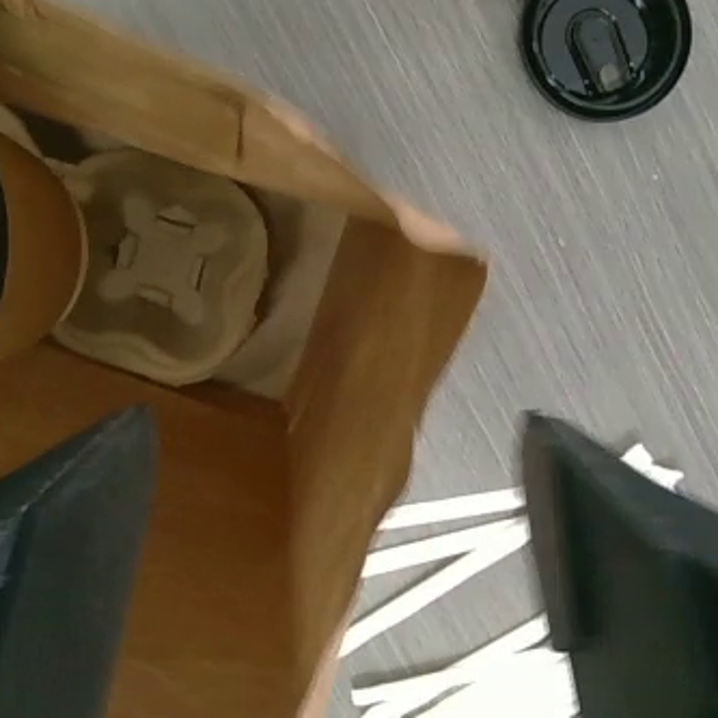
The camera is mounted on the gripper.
Straight-line distance, gripper fingertips to the tan pulp cup tray at (164, 309)? Give it in mm. No need to be exact. Format: JSON
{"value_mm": 307}
Along the gripper's pointing direction, would the black lid at (604, 26) lie beyond a 450 millimeters advance? Format: JSON
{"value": false}
Determine the left-right offset of the black lid at (604, 26) from the fingertips. Give it in mm. No need to be exact. Format: JSON Positive means left.
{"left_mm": -136}
